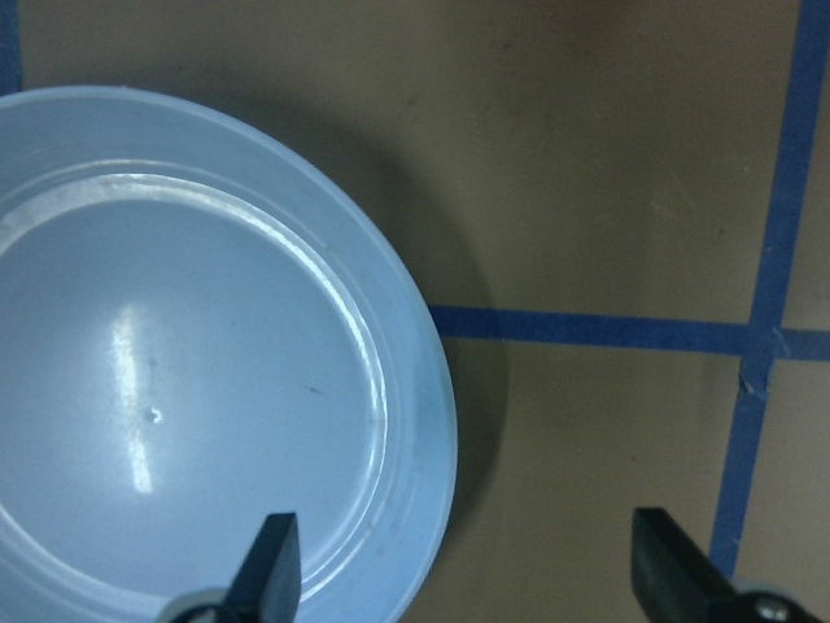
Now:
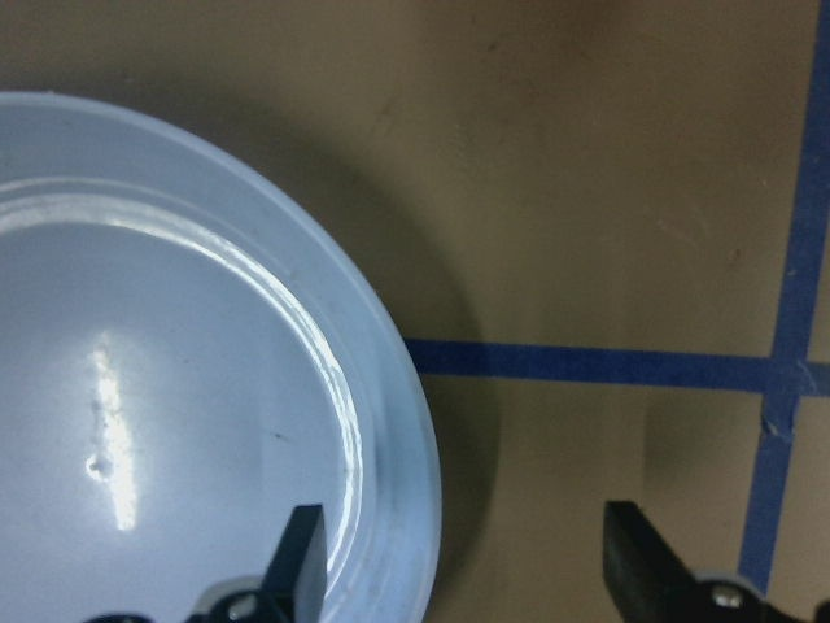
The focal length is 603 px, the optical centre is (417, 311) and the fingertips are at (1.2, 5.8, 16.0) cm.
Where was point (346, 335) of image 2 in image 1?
[376, 302]
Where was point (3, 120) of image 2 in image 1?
[75, 109]
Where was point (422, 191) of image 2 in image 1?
[442, 173]
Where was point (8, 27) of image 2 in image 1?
[73, 26]
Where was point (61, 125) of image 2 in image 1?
[128, 114]
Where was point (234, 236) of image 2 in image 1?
[276, 213]
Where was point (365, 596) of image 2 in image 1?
[387, 530]
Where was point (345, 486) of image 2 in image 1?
[371, 434]
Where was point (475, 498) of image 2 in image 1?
[485, 446]
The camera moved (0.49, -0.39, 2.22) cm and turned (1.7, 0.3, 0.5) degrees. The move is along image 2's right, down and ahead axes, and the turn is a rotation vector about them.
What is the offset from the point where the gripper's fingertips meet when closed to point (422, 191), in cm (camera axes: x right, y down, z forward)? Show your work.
Match in image 1: (442, 173)
Lens distortion: small
Corrected for the turn = (442, 173) rotated by (-1.7, -0.3, -0.5) degrees = (438, 192)
Disparity in x = 438 - 422 = 16 px
Pixels from centre = 438 - 417 = 21 px
Depth = (focal length * move right - pixels from centre * move ahead) / disparity = (603 * 0.49 - 21 * 2.22) / 16 = (295.47 - 46.62) / 16 = 248.85 / 16 = 15.6 cm
Right of the camera = (x - centre x) * depth / focal length = (422 - 417) * 15.6 / 603 = 0.1 cm
Down from the camera = (y - centre y) * depth / focal length = (191 - 311) * 15.6 / 603 = -3.1 cm
From the fingertips = (right, down, depth) - fingertips = (0.1, -3.1, 15.6) - (1.2, 5.8, 16.0) = (-1.1, -8.9, -0.4) cm
Between the fingers? no
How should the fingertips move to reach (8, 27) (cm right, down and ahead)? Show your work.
Match in image 1: (73, 26)
Lens distortion: small
Corrected for the turn = (73, 26) rotated by (-1.7, -0.3, -0.5) degrees = (71, 50)
Disparity in x = 71 - 8 = 63 px
Pixels from centre = 71 - 417 = -346 px
Depth = (focal length * move right - pixels from centre * move ahead) / disparity = (603 * 0.49 - (-346) * 2.22) / 63 = (295.47 - (-768.12)) / 63 = 1063.59 / 63 = 16.9 cm
Right of the camera = (x - centre x) * depth / focal length = (8 - 417) * 16.9 / 603 = -11.5 cm
Down from the camera = (y - centre y) * depth / focal length = (27 - 311) * 16.9 / 603 = -8.0 cm
From the fingertips = (right, down, depth) - fingertips = (-11.5, -8.0, 16.9) - (1.2, 5.8, 16.0) = (-12.7, -13.8, 0.9) cm
Between the fingers? no
